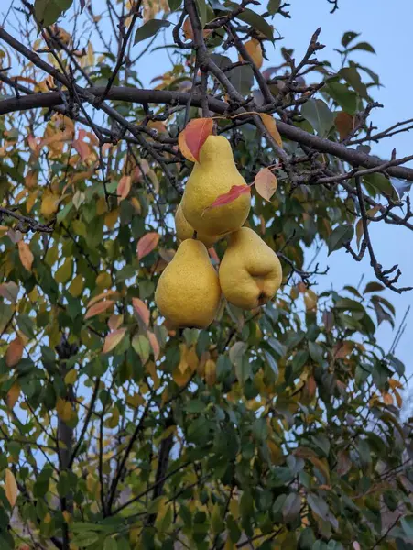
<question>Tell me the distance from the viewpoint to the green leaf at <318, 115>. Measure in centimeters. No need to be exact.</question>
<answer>Approx. 128 cm.</answer>
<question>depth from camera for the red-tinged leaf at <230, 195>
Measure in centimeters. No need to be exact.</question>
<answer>Approx. 98 cm.</answer>
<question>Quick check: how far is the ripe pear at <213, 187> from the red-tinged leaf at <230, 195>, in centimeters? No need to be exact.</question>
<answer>Approx. 6 cm.</answer>
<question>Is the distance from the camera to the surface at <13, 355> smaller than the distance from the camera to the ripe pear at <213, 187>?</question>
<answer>Nope.</answer>
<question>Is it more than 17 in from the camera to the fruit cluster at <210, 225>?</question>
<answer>Yep.</answer>
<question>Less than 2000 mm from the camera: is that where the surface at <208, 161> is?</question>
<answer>Yep.</answer>
